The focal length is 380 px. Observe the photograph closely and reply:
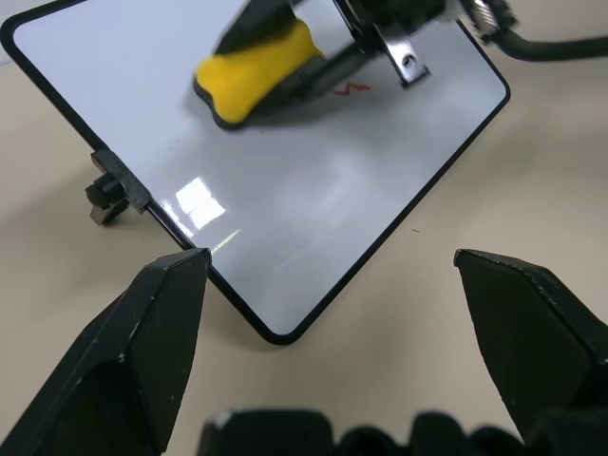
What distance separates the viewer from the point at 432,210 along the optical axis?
0.24 m

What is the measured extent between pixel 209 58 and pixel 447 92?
16.6 centimetres

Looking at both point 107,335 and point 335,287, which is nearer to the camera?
point 107,335

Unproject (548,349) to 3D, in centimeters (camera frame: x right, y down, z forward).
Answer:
(4.4, 2.2, 6.7)

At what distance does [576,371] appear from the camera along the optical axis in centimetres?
6.1

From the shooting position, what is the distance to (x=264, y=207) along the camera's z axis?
19.1cm

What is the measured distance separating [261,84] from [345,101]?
2.29 inches

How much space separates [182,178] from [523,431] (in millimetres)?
160

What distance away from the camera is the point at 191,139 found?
0.18 meters

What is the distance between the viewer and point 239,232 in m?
0.18

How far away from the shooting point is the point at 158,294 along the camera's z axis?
0.227ft

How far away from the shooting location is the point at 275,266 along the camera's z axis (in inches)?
7.32

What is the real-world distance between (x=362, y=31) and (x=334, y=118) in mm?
50

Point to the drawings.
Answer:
(360,87)

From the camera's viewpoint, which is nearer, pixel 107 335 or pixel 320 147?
pixel 107 335

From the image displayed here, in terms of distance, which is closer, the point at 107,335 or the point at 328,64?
the point at 107,335

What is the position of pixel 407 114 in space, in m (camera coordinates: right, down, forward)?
(0.066, -0.074, 0.239)

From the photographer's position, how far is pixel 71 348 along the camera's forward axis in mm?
61
